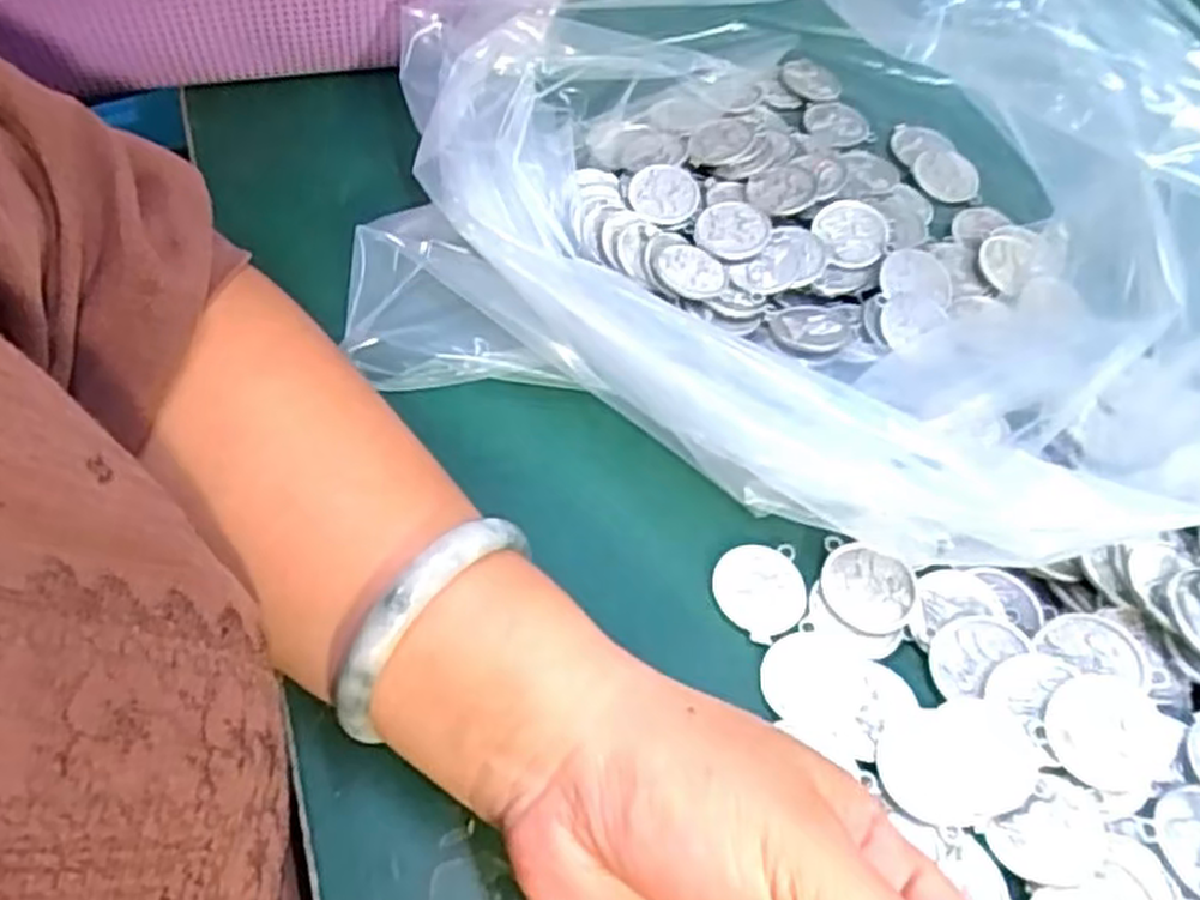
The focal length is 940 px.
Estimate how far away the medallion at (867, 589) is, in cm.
30.2
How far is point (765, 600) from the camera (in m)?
0.303
